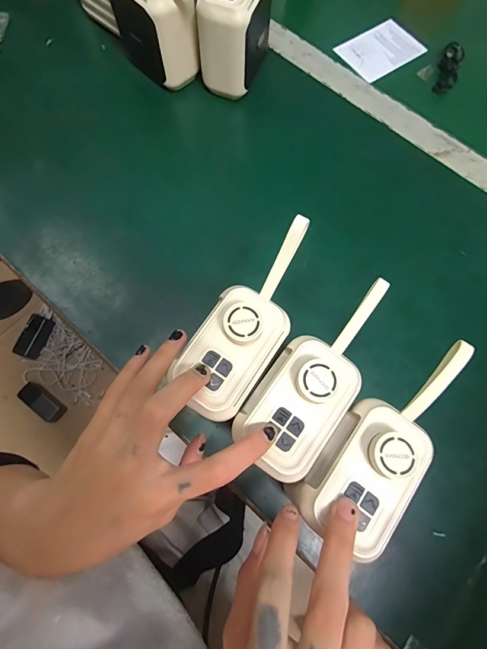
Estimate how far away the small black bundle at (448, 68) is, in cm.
40.7
